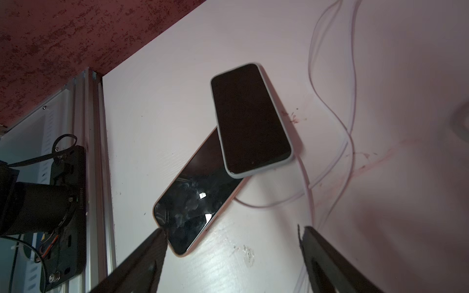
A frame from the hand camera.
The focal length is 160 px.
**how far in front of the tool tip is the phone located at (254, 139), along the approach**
Estimated 10.5 cm.

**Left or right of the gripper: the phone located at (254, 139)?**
Right, no doubt.

